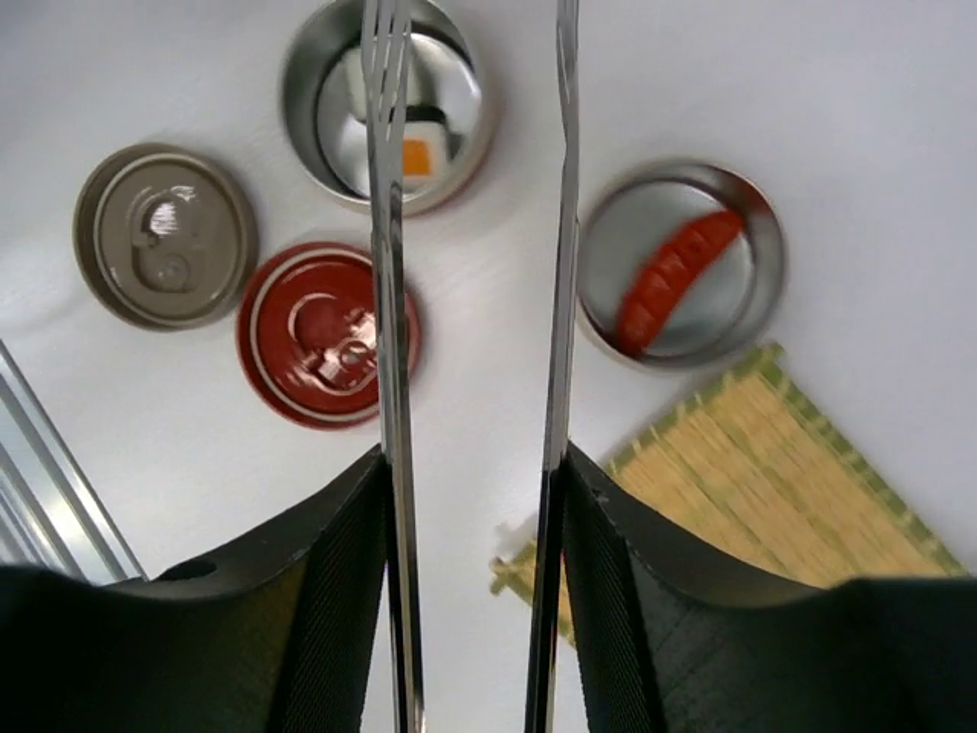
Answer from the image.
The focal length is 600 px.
(1) Pulling the red lid to centre it in the picture: is the trailing edge its right or left side?
Solution: Left.
(2) Would tapping the small tin at (164,222) from the left move it closer to the middle of the image?
Solution: Yes.
